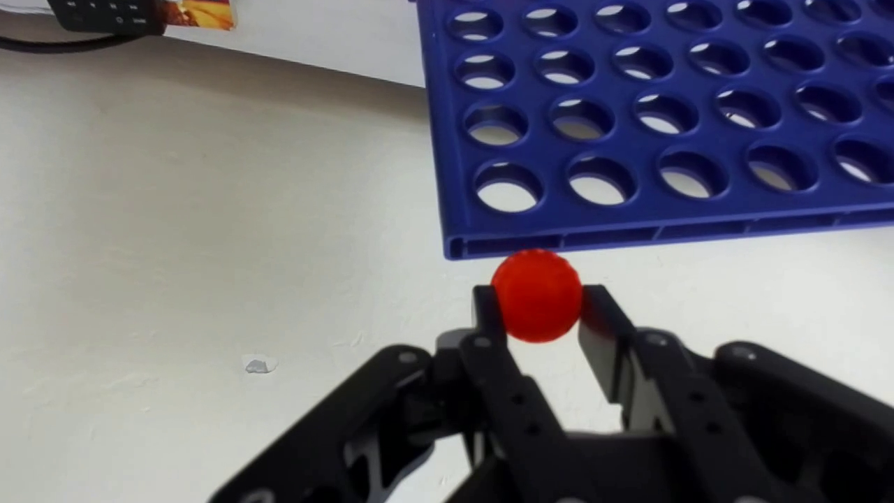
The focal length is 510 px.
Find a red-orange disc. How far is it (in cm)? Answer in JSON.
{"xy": [535, 281], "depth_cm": 16.6}
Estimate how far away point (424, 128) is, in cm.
43.2
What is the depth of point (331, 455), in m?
0.088
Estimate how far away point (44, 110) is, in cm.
34.5
